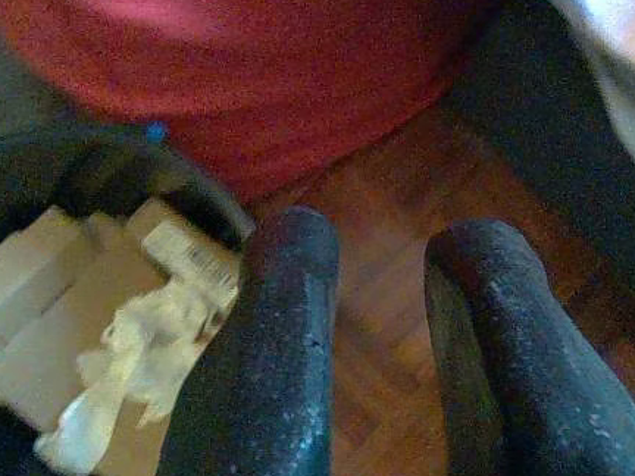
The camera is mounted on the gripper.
<question>What's the difference between how far point [169, 9] is and how far point [243, 304] is from the camera? Report lengths in centimeters.</question>
<answer>roughly 24.7 cm</answer>
<question>Is there a wood floor in this image? Answer yes or no.</question>
<answer>yes</answer>
<question>What distance is point [133, 138] from the camera at? Report lengths in centimeters.</question>
<answer>roughly 39.7 cm</answer>
